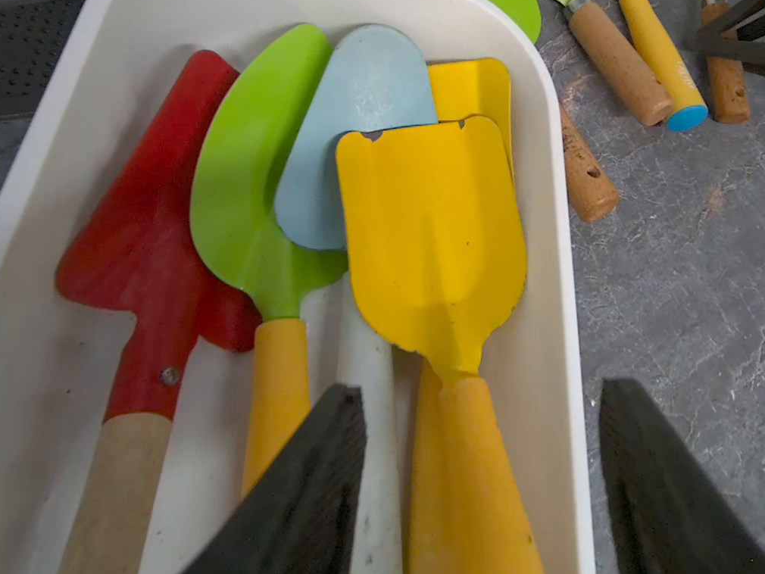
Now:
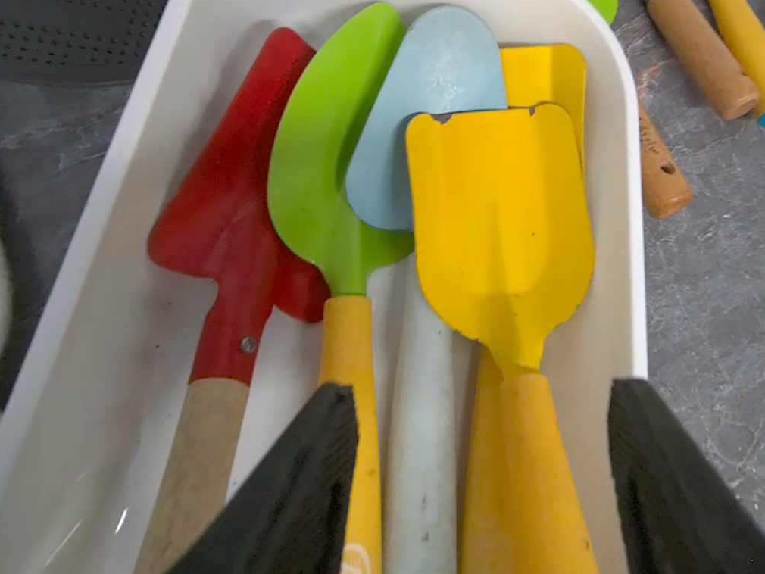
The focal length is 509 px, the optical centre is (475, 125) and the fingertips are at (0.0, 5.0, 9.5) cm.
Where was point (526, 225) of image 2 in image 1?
[460, 235]
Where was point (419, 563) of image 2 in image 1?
out of view
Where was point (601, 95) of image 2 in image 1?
[525, 105]
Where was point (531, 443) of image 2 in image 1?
[471, 446]
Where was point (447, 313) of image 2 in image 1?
[384, 328]
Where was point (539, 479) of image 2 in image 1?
[479, 481]
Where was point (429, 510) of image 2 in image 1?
[372, 531]
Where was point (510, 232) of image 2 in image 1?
[444, 242]
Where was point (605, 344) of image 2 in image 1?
[540, 346]
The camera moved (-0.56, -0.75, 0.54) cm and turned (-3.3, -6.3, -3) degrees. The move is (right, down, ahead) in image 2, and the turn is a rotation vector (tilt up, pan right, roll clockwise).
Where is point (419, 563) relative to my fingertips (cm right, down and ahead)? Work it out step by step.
Match in image 1: out of view, so can't triangulate
Depth by eye ≈ 15.6 cm
Right of the camera ≈ -1.7 cm
Down from the camera ≈ 12.6 cm
From the fingertips = (right, down, depth) − fingertips = (-1.7, 12.6, 15.6) − (0.0, 5.0, 9.5) = (-1.7, 7.6, 6.1) cm
Would the fingertips close on that exact spot? no
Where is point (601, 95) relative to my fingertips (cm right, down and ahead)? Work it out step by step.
Match in image 1: (525, 105)
Lens distortion: small
Corrected for the turn = (525, 105) rotated by (3.3, 6.3, 3) degrees = (584, 79)
Disparity in x = 584 − 601 = -17 px
Pixels from centre = 584 − 475 = 109 px
Depth = (focal length × move right − pixels from centre × move ahead) ÷ disparity = (509 × (-0.56) − 109 × 0.54) ÷ (-17) = (-285.04 − 58.86) ÷ (-17) = -343.9 ÷ (-17) = 20.2 cm
Right of the camera = (x − centre x) × depth ÷ focal length = (601 − 475) × 20.2 ÷ 509 = 5.0 cm
Down from the camera = (y − centre y) × depth ÷ focal length = (95 − 125) × 20.2 ÷ 509 = -1.2 cm
From the fingertips = (right, down, depth) − fingertips = (5.0, -1.2, 20.2) − (0.0, 5.0, 9.5) = (5.0, -6.2, 10.7) cm
Would the fingertips close on that exact spot? no
